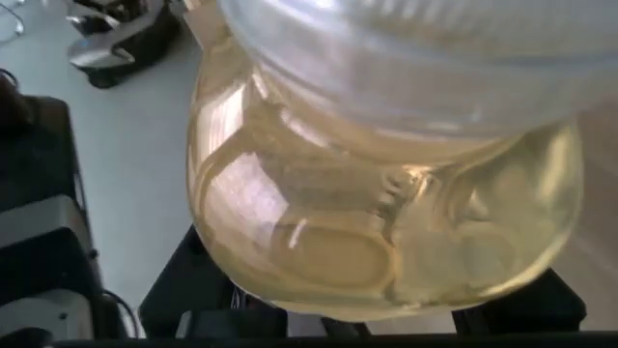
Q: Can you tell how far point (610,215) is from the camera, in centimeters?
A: 38.4 cm
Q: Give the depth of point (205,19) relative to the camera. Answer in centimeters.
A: 73.8 cm
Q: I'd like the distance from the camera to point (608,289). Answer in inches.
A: 13.6 in
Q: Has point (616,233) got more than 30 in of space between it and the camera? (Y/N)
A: N
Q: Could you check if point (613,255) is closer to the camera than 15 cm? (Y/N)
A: N
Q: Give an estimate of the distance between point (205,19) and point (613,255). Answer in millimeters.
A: 836 mm
